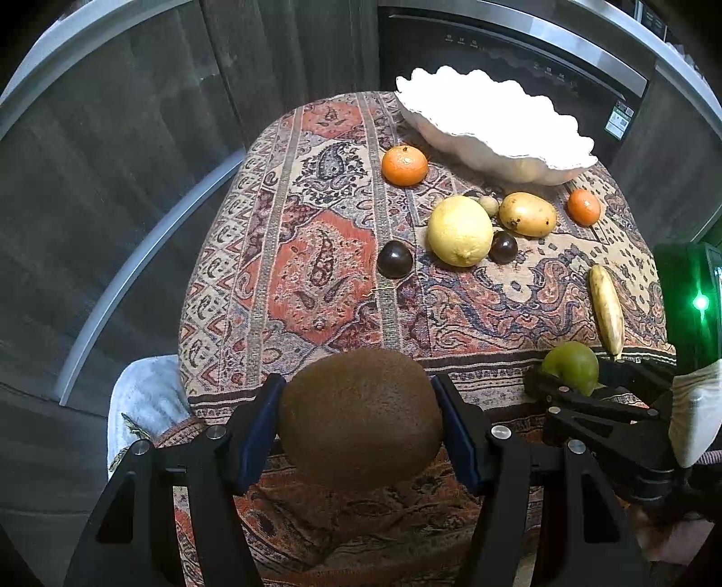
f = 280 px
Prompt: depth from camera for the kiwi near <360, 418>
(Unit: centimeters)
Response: I'd estimate 8.3 cm.

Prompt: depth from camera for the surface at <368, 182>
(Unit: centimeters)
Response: I'd estimate 27.7 cm.

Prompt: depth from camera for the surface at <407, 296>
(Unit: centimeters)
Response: I'd estimate 21.5 cm.

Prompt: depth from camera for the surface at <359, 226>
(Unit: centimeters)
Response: I'd estimate 24.8 cm.

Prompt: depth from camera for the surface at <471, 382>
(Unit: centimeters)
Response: I'd estimate 18.3 cm.

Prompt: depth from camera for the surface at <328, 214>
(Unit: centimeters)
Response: I'd estimate 25.6 cm.

